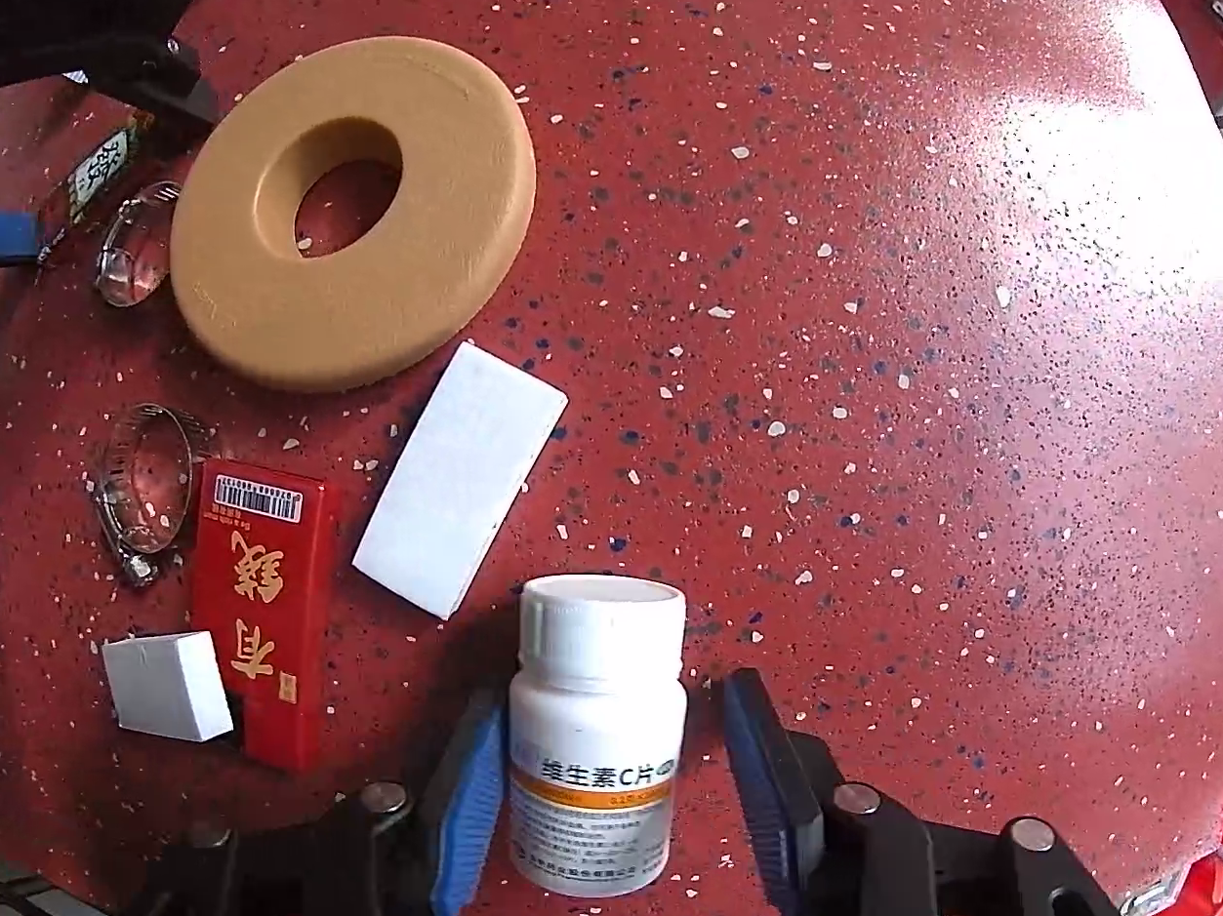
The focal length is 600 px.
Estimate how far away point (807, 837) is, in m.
0.07
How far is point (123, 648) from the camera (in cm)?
11.0
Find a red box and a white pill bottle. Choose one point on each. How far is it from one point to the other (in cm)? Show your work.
Red box: at (264, 563), depth ~ 11.2 cm
White pill bottle: at (595, 726), depth ~ 9.4 cm
Offset in the image plane ~ 7.6 cm
Depth offset = 11.2 - 9.4 = 1.8 cm
Straight-line distance = sqrt(offset in the image plane**2 + depth offset**2) = sqrt(7.6**2 + 1.8**2) = 7.8 cm
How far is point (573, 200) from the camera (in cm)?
11.5
